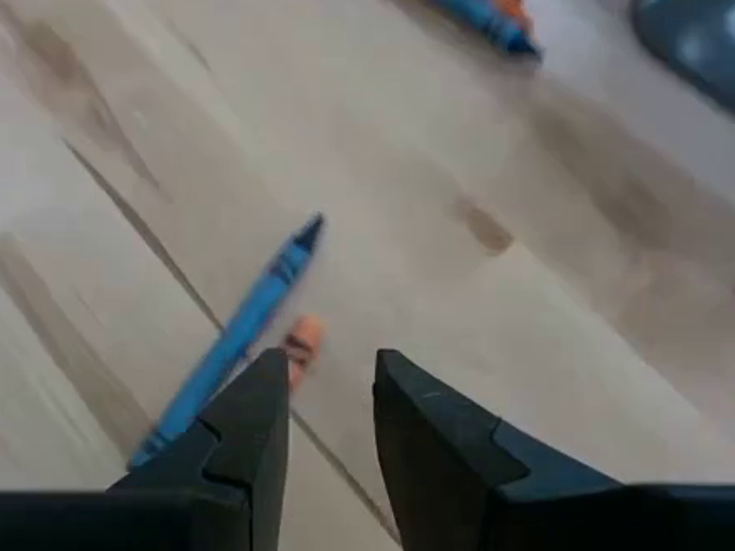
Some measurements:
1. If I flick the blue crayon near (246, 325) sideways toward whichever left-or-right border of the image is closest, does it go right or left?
left
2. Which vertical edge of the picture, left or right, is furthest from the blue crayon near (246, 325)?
right
